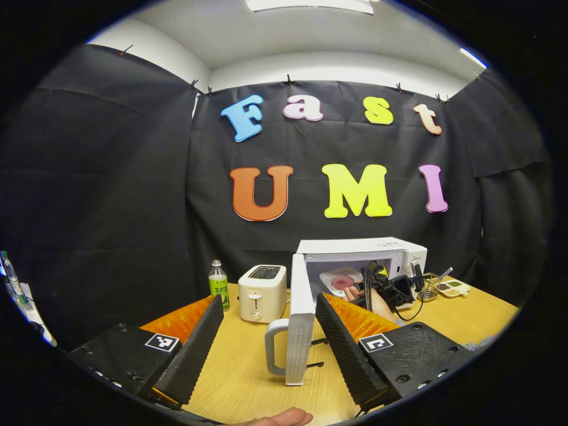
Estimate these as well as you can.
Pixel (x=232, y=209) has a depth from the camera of 33.0 inches.
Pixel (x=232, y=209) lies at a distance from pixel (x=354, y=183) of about 23.2 inches.
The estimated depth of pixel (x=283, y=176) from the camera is 33.6 inches.
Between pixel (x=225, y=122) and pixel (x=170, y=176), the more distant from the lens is pixel (x=225, y=122).
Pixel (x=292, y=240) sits 32.4 inches from the camera.
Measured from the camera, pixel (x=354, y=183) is 32.8 inches away.
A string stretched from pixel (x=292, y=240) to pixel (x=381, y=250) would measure 17.0 inches.
